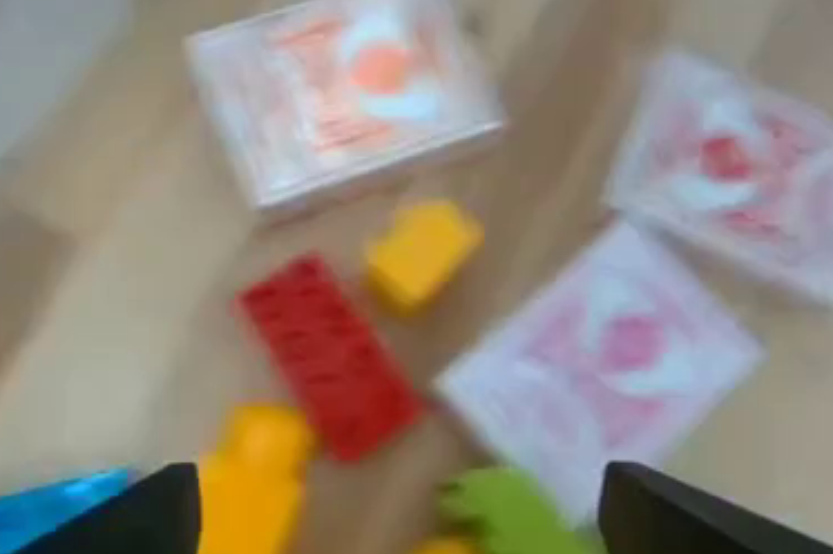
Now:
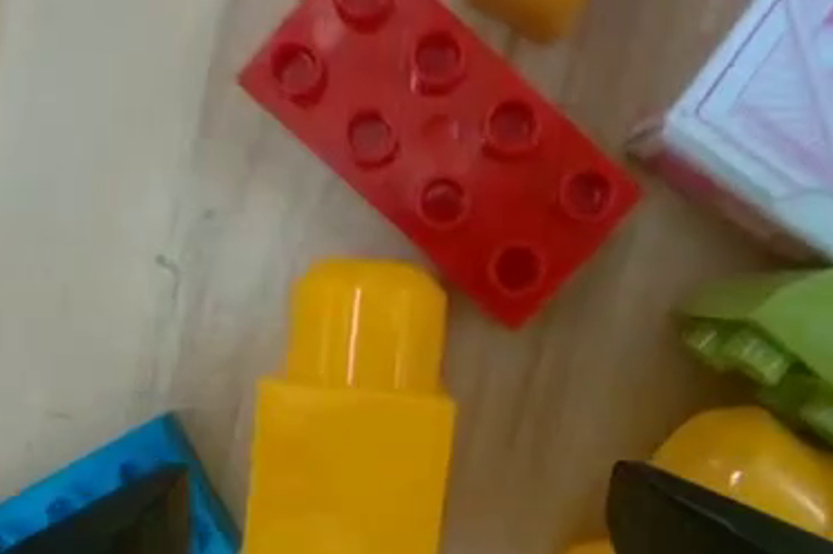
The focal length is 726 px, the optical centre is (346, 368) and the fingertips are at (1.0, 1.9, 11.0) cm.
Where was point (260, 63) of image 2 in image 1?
[249, 292]
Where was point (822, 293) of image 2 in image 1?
[497, 479]
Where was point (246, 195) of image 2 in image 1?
[218, 356]
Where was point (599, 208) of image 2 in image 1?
[400, 411]
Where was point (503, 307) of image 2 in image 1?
[343, 450]
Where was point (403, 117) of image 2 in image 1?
[313, 339]
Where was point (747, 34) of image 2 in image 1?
[485, 350]
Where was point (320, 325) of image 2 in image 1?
[245, 430]
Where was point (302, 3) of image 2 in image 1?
[276, 270]
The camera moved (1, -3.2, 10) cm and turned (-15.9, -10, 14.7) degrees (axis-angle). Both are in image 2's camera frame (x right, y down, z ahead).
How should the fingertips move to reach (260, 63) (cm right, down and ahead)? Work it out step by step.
Same point in image 1: (249, 292)
Lens distortion: small
Without the rotation = (249, 292) rotated by (15.9, 10, -14.7) degrees = (330, 93)
Disparity in x = 330 − 260 = 70 px
Pixels from centre = 330 − 346 = -16 px
Depth = (focal length × move right − pixels from centre × move ahead) ÷ disparity = (726 × 1 − (-16) × 10) ÷ 70 = (726 − (-160)) ÷ 70 = 886 ÷ 70 = 12.7 cm
Right of the camera = (x − centre x) × depth ÷ focal length = (260 − 346) × 12.7 ÷ 726 = -1.5 cm
Down from the camera = (y − centre y) × depth ÷ focal length = (63 − 368) × 12.7 ÷ 726 = -5.3 cm
Offset = (right, down, depth) − fingertips = (-1.5, -5.3, 12.7) − (1.0, 1.9, 11.0) = (-2.5, -7.2, 1.7) cm
Between the fingers? no
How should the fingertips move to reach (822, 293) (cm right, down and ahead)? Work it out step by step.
Same point in image 1: (497, 479)
Lens distortion: small
Without the rotation = (497, 479) rotated by (15.9, 10, -14.7) degrees = (634, 217)
Disparity in x = 634 − 822 = -188 px
Pixels from centre = 634 − 346 = 288 px
Depth = (focal length × move right − pixels from centre × move ahead) ÷ disparity = (726 × 1 − 288 × 10) ÷ (-188) = (726 − 2880) ÷ (-188) = -2154 ÷ (-188) = 11.5 cm
Right of the camera = (x − centre x) × depth ÷ focal length = (822 − 346) × 11.5 ÷ 726 = 7.5 cm
Down from the camera = (y − centre y) × depth ÷ focal length = (293 − 368) × 11.5 ÷ 726 = -1.2 cm
Offset = (right, down, depth) − fingertips = (7.5, -1.2, 11.5) − (1.0, 1.9, 11.0) = (6.5, -3.1, 0.5) cm
Between the fingers? no
